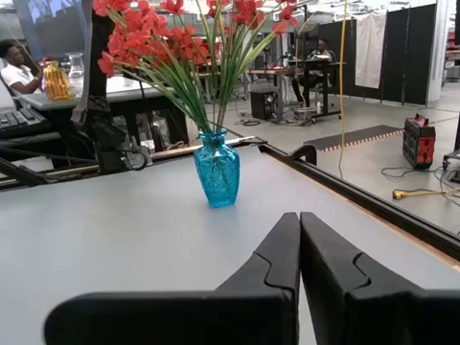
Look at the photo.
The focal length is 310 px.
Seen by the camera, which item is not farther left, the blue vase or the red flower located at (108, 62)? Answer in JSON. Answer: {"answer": "the blue vase"}
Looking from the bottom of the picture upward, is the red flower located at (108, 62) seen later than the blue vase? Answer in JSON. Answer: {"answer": "yes"}
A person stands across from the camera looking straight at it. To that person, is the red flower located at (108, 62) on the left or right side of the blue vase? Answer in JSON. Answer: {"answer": "right"}
